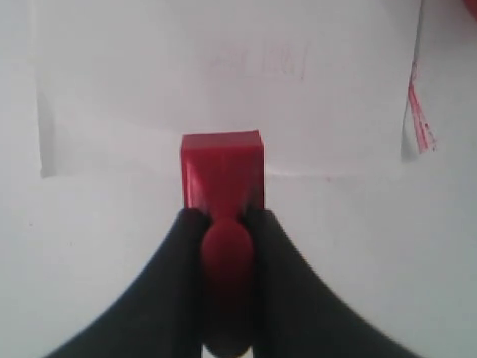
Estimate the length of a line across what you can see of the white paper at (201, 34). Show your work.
Actual size ≈ 14.2 cm
Opposite edges: (34, 34), (415, 34)
Size in pixels = 415 − 34 = 381 px
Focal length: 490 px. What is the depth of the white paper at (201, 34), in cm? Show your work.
Distance = focal length × actual size / size in pixels = 490 × 14.2 / 381 = 18.3 cm
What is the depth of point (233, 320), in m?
0.10
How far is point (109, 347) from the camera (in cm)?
6.5
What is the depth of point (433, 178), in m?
0.21
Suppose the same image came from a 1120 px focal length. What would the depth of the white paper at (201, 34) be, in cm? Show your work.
Distance = focal length × actual size / size in pixels = 1120 × 14.2 / 381 = 41.7 cm
